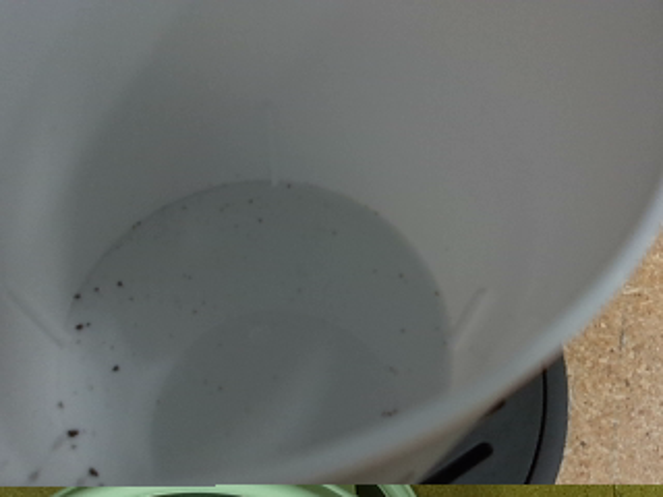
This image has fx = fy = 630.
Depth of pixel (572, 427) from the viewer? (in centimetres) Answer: 16.2
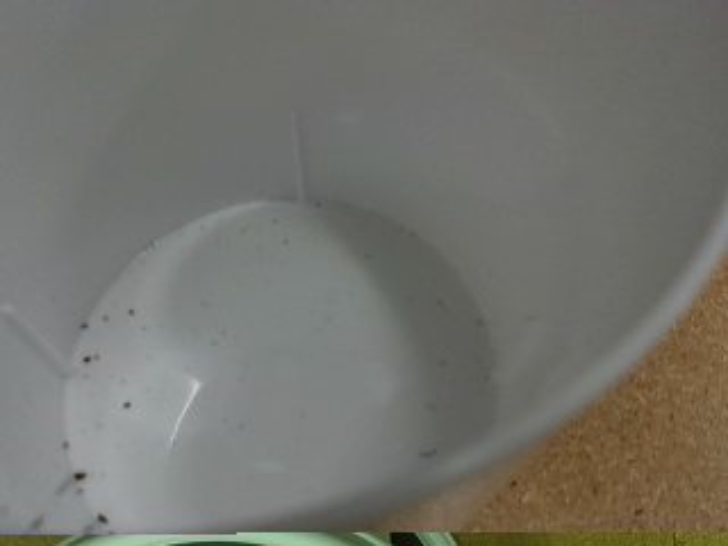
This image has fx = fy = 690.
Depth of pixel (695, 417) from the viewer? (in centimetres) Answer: 21.3
